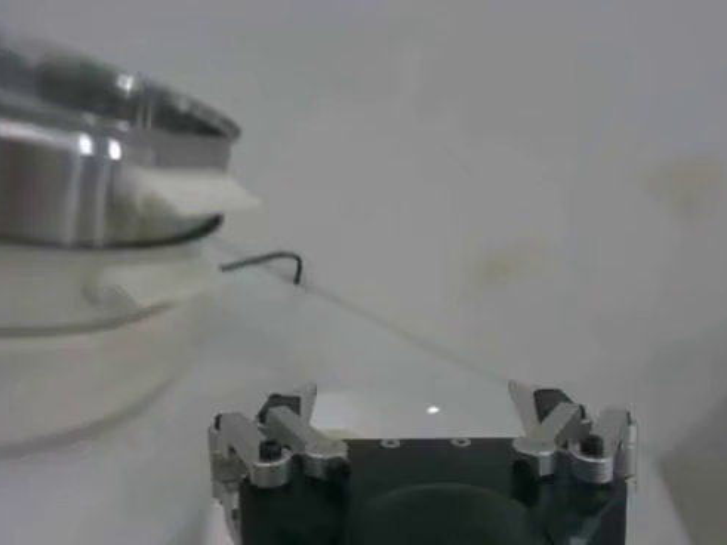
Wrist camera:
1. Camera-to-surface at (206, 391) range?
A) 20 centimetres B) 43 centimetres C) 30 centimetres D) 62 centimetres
B) 43 centimetres
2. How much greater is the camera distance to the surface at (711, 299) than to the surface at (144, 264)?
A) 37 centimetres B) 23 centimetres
B) 23 centimetres
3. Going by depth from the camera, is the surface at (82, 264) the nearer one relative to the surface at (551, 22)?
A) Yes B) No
A) Yes
